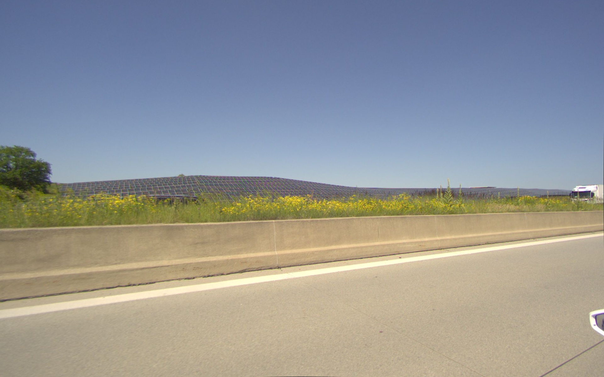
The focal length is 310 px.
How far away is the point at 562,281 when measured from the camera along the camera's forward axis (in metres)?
5.48

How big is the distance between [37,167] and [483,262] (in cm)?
9833

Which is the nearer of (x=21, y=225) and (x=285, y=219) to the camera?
(x=21, y=225)

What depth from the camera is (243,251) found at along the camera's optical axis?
231 inches

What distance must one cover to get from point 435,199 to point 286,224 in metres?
7.56

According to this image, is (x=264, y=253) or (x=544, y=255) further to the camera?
(x=544, y=255)

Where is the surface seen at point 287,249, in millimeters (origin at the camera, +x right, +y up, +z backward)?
(-340, -1157, -6303)

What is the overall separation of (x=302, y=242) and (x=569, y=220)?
43.4 ft

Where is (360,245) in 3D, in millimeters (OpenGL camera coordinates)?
(1309, -1226, -7228)

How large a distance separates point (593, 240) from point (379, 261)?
8.81 metres

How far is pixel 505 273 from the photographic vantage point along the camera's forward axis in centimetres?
586

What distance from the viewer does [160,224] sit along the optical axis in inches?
206

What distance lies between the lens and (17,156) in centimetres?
7326

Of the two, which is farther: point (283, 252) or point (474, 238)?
point (474, 238)

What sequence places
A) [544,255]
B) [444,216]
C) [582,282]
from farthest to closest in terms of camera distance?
[444,216]
[544,255]
[582,282]

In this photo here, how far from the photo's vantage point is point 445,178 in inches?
387

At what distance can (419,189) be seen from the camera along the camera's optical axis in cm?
1262

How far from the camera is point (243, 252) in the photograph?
5.86 m

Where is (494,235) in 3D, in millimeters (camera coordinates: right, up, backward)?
(6228, -1396, -10165)

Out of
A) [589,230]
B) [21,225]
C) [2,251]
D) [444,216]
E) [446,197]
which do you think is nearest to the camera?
[2,251]

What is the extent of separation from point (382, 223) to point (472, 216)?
3880 mm

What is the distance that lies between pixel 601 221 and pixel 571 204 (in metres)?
2.44

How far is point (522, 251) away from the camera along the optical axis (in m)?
8.28
